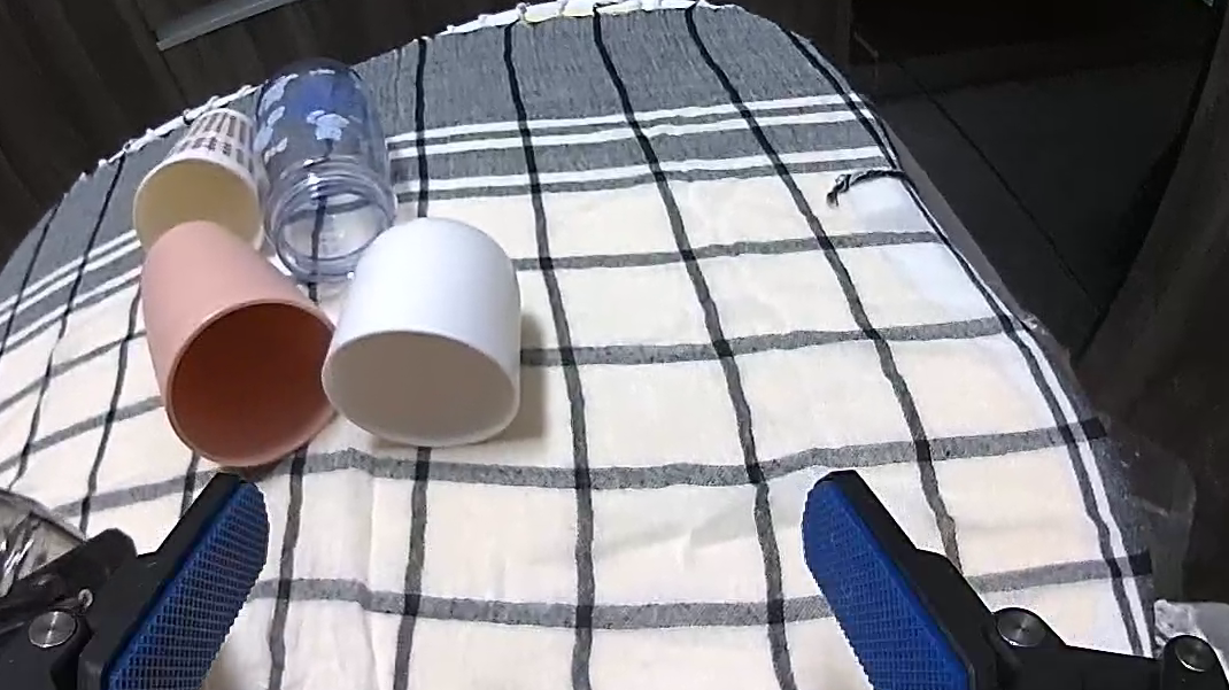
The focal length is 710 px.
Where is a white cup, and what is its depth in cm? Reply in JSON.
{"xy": [427, 340], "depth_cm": 21.2}
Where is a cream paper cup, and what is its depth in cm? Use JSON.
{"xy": [198, 185], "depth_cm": 32.0}
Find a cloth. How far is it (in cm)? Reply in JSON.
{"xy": [697, 415], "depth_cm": 24.0}
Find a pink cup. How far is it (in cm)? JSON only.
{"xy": [232, 351], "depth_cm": 26.5}
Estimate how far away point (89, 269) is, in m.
0.389
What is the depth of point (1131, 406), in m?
0.458
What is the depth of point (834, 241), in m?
0.279
